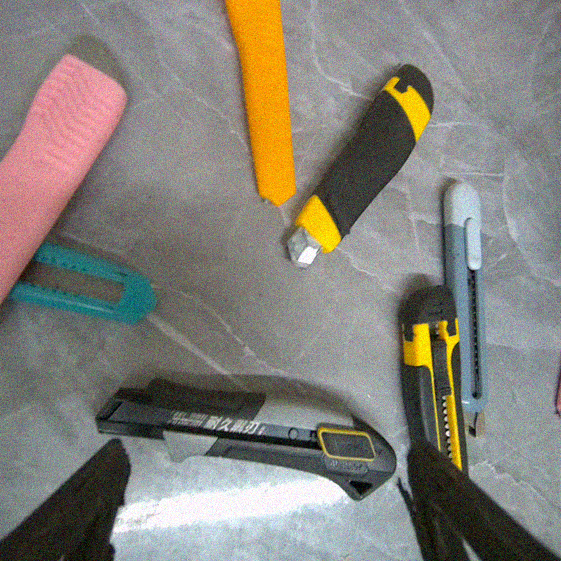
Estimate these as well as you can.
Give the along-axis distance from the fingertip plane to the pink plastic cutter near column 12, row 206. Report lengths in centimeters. 7.1 cm
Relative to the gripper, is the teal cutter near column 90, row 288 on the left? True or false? True
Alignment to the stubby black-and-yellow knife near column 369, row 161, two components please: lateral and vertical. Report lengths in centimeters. Right 6.5 cm; up 6.0 cm
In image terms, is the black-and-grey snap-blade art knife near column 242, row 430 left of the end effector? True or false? True
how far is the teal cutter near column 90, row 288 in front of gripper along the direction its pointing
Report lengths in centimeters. 7.3 cm
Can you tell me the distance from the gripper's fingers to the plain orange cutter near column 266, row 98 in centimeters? 17.7 cm
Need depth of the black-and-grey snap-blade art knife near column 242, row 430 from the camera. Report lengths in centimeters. 16.3 cm
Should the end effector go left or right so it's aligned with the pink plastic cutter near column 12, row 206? Left
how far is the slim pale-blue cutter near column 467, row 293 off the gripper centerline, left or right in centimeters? Right 13.7 cm
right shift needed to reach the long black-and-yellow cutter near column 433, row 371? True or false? True
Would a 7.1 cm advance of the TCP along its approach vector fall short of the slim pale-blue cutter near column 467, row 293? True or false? True
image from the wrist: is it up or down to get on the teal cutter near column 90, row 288 Up
